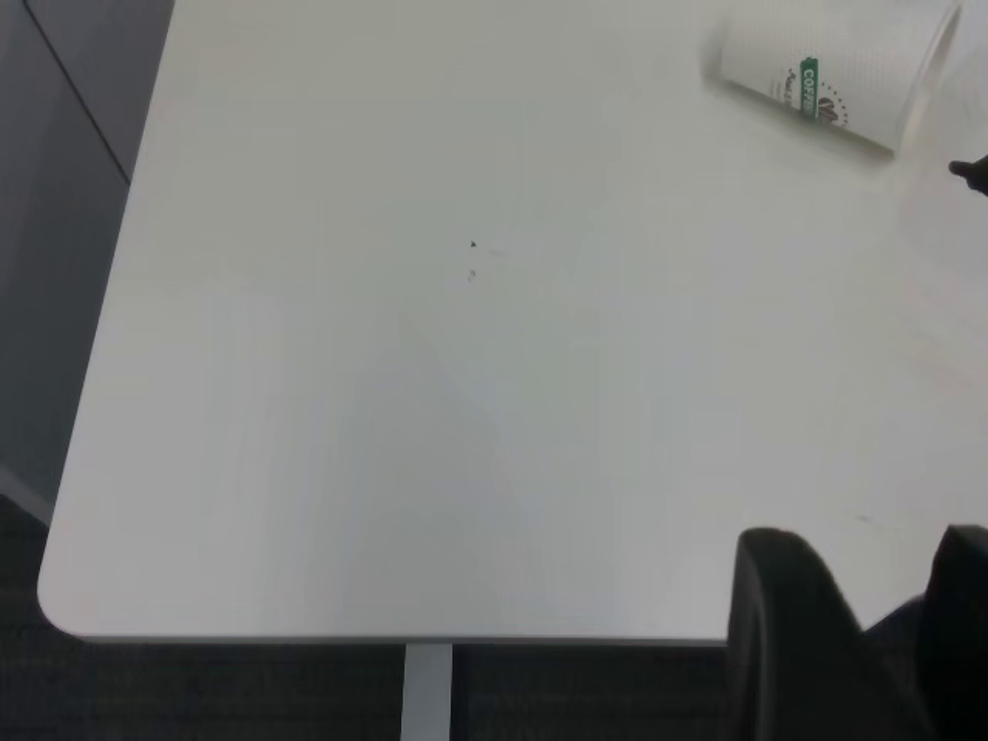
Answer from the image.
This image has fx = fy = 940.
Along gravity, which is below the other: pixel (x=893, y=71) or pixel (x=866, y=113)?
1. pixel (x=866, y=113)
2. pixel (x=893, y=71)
1
